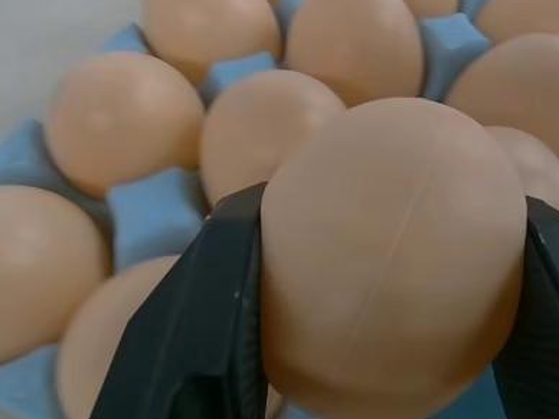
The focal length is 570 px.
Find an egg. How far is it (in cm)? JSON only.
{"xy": [394, 218], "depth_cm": 7.3}
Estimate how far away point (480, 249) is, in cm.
7.3
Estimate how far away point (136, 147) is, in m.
0.13
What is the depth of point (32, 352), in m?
0.11
